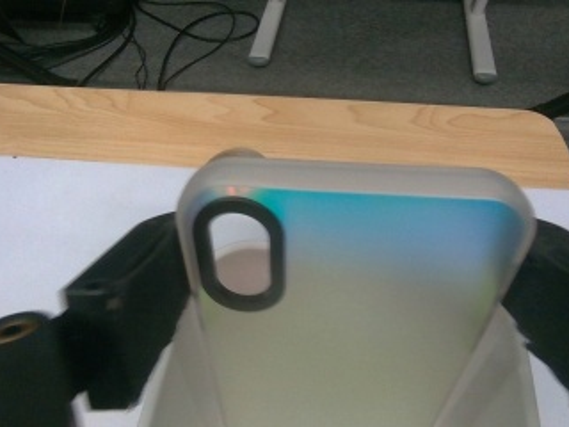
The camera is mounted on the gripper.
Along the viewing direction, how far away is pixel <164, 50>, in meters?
1.399
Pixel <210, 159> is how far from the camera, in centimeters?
29.1
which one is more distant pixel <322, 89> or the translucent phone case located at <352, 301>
pixel <322, 89>
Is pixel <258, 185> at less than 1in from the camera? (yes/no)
No
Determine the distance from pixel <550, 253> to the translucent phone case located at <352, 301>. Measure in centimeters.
4.1
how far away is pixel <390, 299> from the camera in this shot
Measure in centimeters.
8.4
